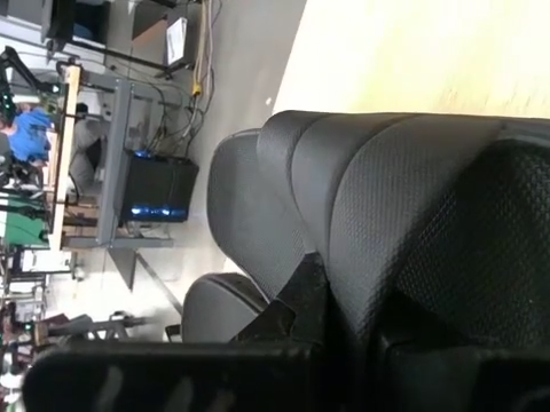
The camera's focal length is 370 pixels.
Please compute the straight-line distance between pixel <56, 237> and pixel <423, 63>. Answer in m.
Roughly 2.963 m in a straight line.
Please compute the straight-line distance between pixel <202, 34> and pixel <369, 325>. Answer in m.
Roughly 3.141 m in a straight line.
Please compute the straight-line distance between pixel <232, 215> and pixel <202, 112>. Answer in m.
Roughly 2.746 m in a straight line.
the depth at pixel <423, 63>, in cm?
It's roughly 15.7 cm from the lens.
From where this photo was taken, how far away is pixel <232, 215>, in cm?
I'd estimate 18.2 cm.
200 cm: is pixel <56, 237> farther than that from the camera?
Yes.
